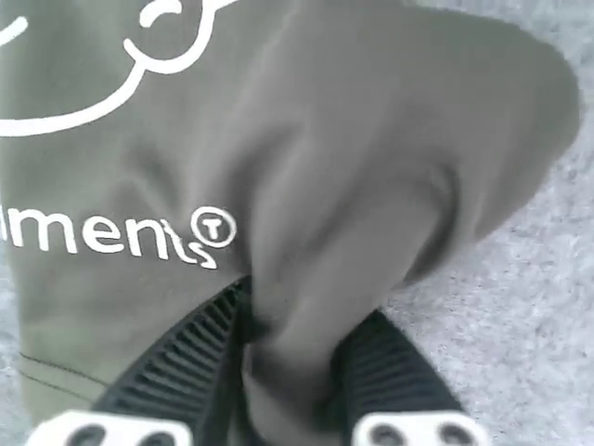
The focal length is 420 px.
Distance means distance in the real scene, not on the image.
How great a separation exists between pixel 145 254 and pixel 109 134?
39 millimetres

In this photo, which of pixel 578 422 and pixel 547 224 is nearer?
pixel 547 224

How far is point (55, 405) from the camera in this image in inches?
5.81

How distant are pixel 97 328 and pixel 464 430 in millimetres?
120

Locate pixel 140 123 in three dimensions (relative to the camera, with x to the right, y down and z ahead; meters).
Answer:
(-0.050, -0.030, 0.127)

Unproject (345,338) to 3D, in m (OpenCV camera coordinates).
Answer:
(0.010, 0.029, 0.106)

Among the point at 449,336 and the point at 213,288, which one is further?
the point at 449,336

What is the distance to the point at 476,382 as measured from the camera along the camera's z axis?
187mm

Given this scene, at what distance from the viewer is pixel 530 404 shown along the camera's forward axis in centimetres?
19.2

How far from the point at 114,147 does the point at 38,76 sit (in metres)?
0.03

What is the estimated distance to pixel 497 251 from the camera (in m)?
0.17

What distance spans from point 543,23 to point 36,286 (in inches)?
7.42

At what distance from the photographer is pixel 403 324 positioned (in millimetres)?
174

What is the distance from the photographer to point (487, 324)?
17.7 centimetres

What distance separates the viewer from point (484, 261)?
166 millimetres

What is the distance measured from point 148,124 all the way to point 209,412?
0.09 metres

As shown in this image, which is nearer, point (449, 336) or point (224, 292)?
point (224, 292)

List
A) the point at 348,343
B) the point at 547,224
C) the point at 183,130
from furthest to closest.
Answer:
the point at 547,224, the point at 183,130, the point at 348,343

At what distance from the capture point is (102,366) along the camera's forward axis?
144mm

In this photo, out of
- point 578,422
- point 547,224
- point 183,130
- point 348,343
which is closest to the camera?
point 348,343

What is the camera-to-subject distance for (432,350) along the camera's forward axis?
0.18 meters

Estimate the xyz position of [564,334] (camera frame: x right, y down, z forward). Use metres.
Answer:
(0.111, 0.048, 0.180)

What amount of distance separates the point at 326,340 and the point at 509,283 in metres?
0.10
